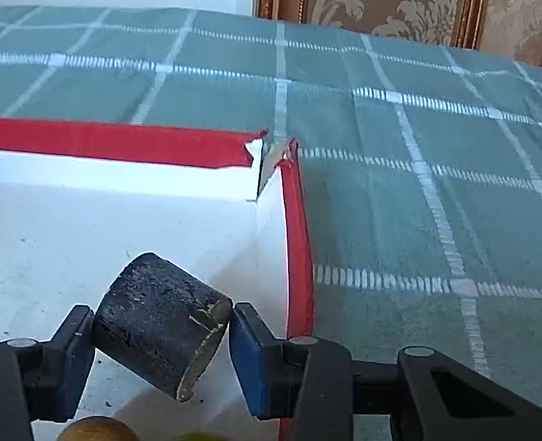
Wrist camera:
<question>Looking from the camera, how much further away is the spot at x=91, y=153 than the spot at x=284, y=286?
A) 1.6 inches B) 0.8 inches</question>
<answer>A</answer>
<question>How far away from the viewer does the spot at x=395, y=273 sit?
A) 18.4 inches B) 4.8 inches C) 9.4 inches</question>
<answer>C</answer>
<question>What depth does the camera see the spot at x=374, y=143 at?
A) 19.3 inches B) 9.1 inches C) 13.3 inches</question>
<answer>C</answer>
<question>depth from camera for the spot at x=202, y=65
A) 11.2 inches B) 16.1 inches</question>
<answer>B</answer>
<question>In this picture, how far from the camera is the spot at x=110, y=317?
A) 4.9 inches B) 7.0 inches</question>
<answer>A</answer>
